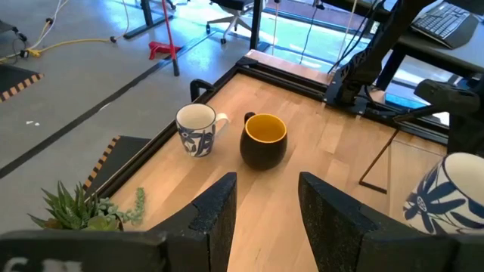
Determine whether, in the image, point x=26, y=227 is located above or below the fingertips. below
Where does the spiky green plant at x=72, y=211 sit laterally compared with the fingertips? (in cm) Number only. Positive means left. 28
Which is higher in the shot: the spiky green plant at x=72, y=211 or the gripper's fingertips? the gripper's fingertips
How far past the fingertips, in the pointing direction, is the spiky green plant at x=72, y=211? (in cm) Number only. 22
